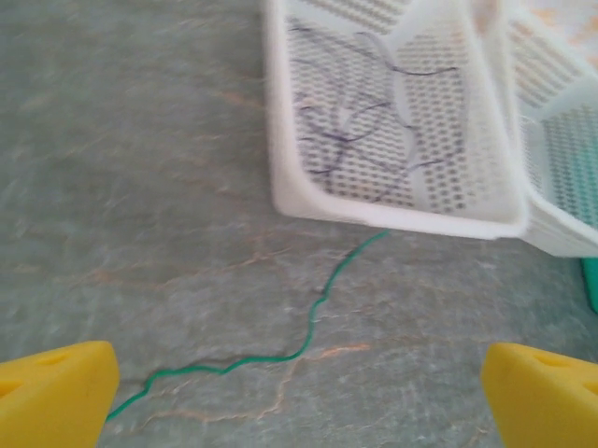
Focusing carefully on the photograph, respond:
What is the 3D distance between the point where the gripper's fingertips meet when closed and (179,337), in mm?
203

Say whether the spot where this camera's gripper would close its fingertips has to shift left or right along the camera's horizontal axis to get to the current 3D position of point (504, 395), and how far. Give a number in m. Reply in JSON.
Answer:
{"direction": "right", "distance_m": 0.048}

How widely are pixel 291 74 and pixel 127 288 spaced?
195mm

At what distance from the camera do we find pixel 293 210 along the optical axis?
0.316 m

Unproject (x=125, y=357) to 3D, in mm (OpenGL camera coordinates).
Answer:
(-116, -91, -251)

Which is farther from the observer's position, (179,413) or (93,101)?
(93,101)

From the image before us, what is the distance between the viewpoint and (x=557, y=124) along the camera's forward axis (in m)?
0.620

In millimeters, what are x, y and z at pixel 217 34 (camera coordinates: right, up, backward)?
(-81, 200, -383)

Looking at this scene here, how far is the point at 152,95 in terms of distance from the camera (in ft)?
1.068

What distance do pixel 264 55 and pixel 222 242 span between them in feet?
0.736

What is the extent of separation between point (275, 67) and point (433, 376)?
0.324 metres

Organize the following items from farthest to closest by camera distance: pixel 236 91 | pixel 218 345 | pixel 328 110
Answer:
pixel 328 110
pixel 236 91
pixel 218 345

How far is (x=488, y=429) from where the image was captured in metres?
0.377

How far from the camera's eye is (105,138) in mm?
293

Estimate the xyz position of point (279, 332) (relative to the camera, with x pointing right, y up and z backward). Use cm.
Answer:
(-1.2, -9.0, -30.8)

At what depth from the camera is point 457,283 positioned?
42.8 cm

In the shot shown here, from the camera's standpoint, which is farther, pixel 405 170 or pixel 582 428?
pixel 405 170

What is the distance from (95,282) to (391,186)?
31.0cm

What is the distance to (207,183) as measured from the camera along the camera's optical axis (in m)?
0.322

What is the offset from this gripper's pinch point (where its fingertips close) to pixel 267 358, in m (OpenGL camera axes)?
(-0.023, -0.073, -0.202)

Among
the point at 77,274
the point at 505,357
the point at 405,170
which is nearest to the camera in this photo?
the point at 505,357

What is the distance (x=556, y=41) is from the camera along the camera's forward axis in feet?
1.830

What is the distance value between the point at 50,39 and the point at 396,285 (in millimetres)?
385

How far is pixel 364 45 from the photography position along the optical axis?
0.487m

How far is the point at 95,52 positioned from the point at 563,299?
645mm

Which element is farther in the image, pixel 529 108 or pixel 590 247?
pixel 529 108

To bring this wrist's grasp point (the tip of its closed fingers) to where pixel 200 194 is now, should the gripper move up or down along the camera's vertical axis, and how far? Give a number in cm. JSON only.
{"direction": "up", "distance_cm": 6.1}
